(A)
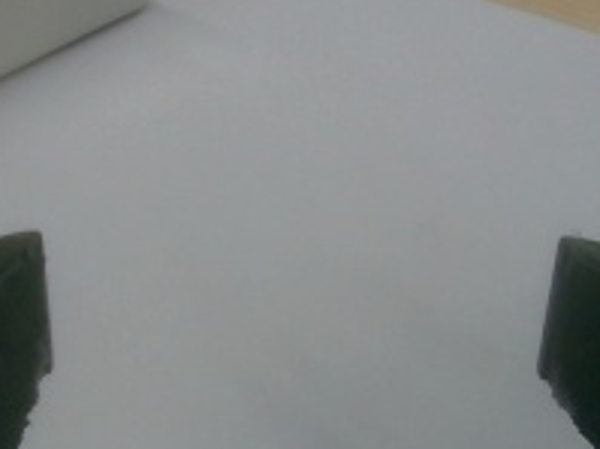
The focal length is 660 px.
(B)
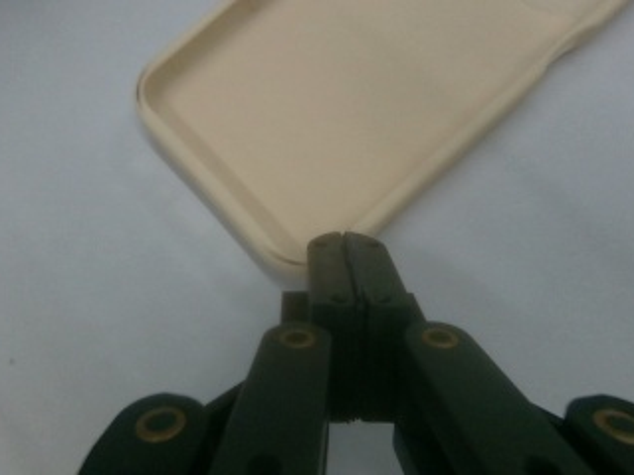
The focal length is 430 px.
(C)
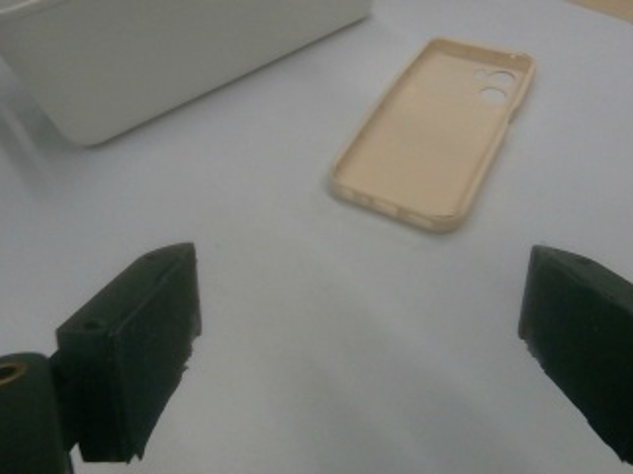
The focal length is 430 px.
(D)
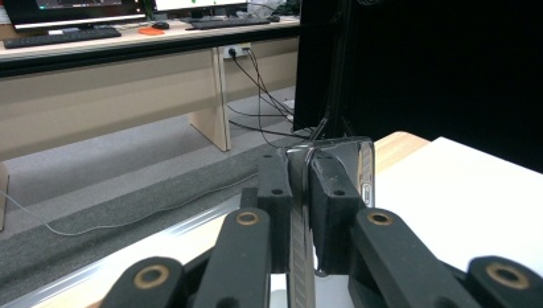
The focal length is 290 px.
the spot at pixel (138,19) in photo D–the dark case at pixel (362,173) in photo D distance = 181.5 centimeters
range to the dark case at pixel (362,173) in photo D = 13.2 centimeters
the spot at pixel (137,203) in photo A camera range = 28.8 centimeters
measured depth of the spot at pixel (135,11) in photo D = 155.6 centimeters
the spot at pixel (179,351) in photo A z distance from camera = 23.5 centimeters
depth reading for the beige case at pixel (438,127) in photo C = 27.2 centimeters
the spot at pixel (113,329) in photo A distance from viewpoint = 24.1 centimeters
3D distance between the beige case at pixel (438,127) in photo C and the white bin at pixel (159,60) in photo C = 18.1 centimeters
